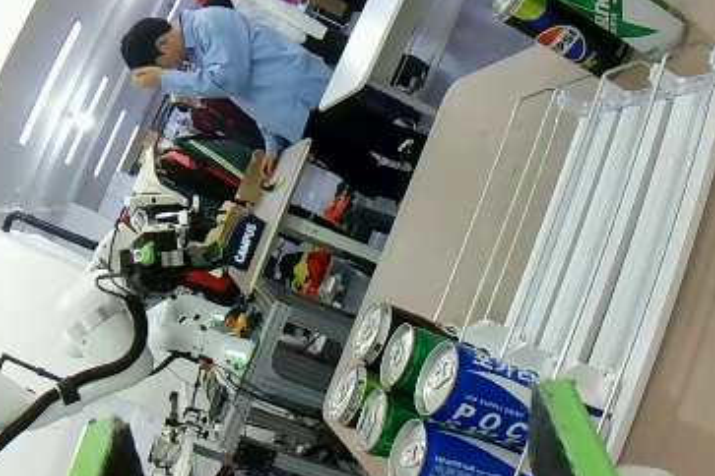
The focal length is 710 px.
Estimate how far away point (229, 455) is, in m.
2.75
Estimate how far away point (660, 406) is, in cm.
45.5
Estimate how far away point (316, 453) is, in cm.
300.8
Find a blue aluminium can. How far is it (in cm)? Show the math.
Location: (471, 392)
Endpoints: (464, 431), (489, 357)
Size in the image = sqrt((489 - 464)**2 + (431 - 357)**2) = 78 px
True size ~ 5.2 cm
Distance = focal length * true size / size in the image = 710 * 5.2 / 78 = 47.3 cm
